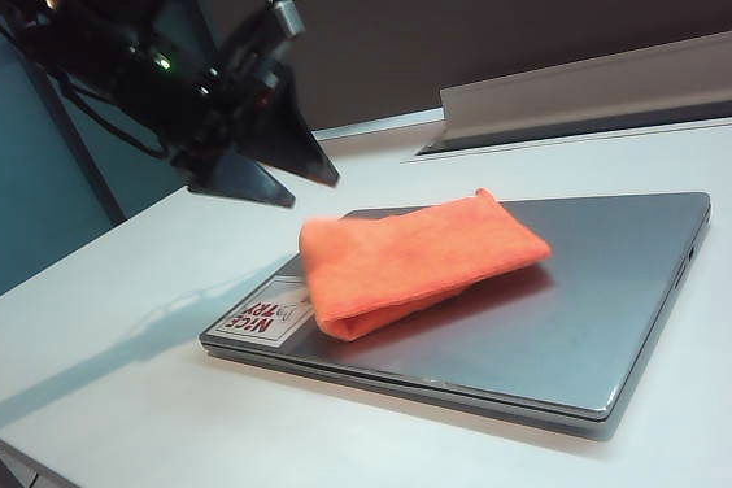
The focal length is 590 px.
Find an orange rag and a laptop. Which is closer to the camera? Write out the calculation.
Orange rag: at (378, 271), depth ≈ 42.5 cm
Laptop: at (545, 344), depth ≈ 32.7 cm
Compare the depths: 32.7 < 42.5
Closer: laptop
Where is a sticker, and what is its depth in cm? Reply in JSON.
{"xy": [278, 310], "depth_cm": 47.6}
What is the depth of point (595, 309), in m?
0.339
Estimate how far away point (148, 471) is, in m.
0.386
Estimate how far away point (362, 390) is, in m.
0.381
